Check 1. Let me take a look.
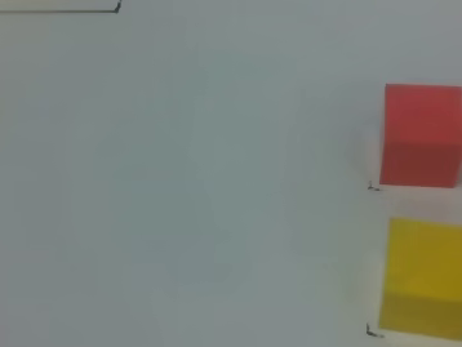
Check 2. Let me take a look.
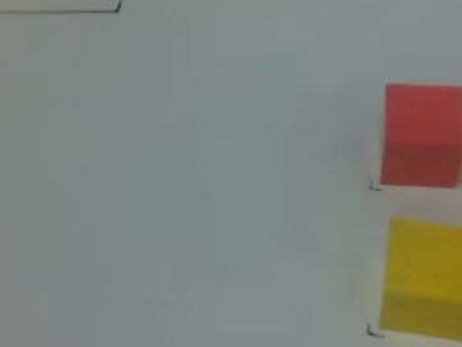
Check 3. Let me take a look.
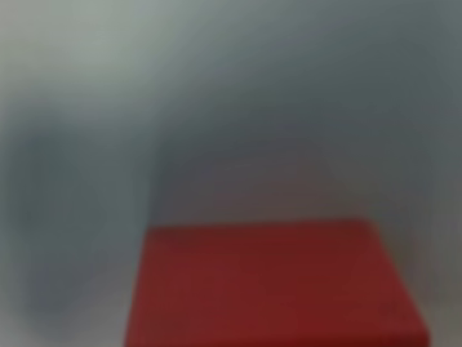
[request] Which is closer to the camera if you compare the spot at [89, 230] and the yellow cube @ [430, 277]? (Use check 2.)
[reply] the yellow cube @ [430, 277]
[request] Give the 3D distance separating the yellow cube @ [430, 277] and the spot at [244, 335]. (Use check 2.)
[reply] approx. 0.09 meters
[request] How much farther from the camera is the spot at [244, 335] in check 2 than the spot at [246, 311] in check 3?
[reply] 0.24 meters
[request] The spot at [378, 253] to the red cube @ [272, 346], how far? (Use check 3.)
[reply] approx. 0.03 meters
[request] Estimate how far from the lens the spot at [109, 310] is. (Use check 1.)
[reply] approx. 0.36 meters
